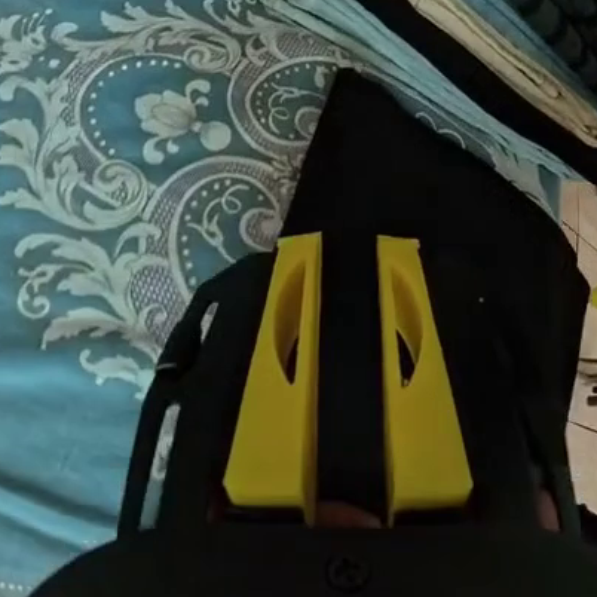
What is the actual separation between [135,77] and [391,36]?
0.767 feet

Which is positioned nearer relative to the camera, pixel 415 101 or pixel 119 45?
pixel 119 45

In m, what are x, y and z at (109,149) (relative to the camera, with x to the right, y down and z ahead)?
(-0.136, -0.101, 0.269)

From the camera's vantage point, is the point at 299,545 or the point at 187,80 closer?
the point at 299,545

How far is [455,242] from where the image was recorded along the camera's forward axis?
1.083 ft

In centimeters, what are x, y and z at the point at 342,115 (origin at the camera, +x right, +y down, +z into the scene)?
(3.4, -14.9, 31.9)

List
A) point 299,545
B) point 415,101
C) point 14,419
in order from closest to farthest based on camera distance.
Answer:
point 299,545 < point 14,419 < point 415,101

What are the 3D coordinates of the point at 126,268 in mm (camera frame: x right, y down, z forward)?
(-113, -18, 263)

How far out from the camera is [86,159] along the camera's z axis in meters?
0.262

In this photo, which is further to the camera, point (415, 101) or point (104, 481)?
point (415, 101)

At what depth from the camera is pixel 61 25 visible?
0.264 m

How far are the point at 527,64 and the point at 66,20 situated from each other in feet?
1.346

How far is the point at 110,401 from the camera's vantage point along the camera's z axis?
0.804 ft

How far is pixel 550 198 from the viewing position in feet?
1.375

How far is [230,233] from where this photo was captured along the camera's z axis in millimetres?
284

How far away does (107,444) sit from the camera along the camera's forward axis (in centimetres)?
24.1

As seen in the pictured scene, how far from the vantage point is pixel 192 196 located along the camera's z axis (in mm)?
284

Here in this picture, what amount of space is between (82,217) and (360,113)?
0.230m

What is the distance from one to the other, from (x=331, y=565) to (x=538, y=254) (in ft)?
1.287

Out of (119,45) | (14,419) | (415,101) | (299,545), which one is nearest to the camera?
(299,545)

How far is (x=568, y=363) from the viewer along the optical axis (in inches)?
14.14

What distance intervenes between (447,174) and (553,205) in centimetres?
18.3

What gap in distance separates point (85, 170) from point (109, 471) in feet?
0.642
